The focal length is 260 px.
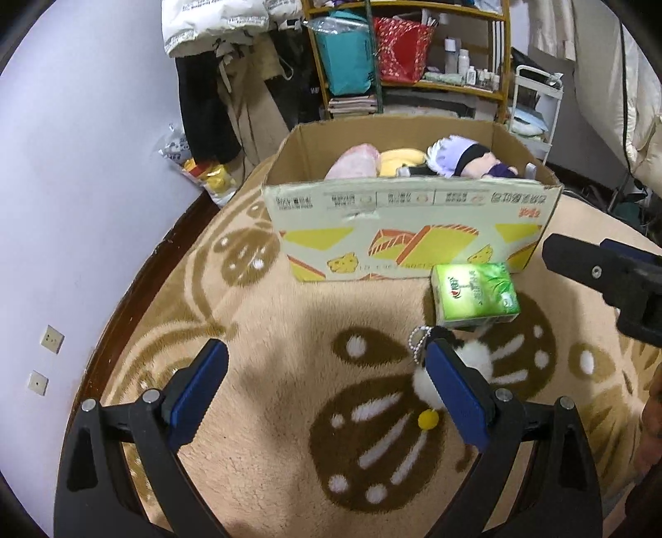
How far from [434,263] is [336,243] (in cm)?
9.0

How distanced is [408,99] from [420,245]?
34.92 inches

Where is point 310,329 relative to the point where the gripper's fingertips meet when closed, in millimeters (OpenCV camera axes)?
(-15, 18, 94)

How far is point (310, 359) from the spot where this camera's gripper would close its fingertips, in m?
0.089

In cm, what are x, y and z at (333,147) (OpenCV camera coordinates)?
(0.7, -14.4, 27.5)

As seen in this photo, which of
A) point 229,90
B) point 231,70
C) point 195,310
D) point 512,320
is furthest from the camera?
point 229,90

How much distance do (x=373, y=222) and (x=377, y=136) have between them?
142 mm

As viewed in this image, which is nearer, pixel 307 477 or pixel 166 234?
pixel 307 477

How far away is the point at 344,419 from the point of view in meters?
0.175

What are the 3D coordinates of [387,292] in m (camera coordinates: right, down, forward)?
(0.056, 0.021, 0.232)

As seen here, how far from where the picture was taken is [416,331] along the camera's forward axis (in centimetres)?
20.6

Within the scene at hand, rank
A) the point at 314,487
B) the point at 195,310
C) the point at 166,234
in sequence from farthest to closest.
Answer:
the point at 166,234
the point at 195,310
the point at 314,487

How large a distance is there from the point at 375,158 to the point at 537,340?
0.248 meters

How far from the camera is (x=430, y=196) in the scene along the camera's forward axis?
0.159 meters

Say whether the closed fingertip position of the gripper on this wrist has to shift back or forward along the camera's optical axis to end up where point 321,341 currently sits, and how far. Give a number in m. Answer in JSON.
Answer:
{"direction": "forward", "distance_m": 0.086}

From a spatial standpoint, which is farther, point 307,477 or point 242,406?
point 242,406

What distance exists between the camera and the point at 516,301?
17.5 cm

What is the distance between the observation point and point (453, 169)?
0.206 metres

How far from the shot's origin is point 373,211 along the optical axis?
6.89 inches

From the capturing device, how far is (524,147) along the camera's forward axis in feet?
0.575

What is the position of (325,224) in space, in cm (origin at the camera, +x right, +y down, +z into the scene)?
(-0.2, -3.4, 19.0)

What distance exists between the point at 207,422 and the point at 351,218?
0.705 ft

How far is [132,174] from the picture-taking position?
0.728 m

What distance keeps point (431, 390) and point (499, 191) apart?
0.524ft

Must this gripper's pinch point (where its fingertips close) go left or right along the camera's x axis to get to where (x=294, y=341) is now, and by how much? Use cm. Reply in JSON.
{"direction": "left", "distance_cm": 2.9}

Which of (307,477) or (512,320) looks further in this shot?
(512,320)

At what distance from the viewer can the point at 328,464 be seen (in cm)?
15.4
